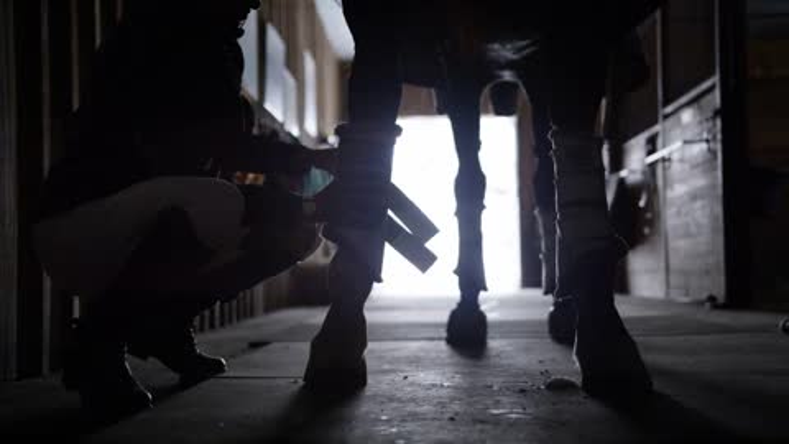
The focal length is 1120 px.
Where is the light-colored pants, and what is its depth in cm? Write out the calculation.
Pixel: (127, 224)
Opposite edges: (40, 257), (242, 196)
Apparent size = √((242 - 40)² + (257 - 196)²) = 211 px
Real size ≈ 36.0 cm
Depth = focal length × real size / apparent size = 1120 × 36.0 / 211 = 191.1 cm
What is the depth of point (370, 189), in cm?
209.2
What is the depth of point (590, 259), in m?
2.001
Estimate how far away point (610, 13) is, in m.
2.106
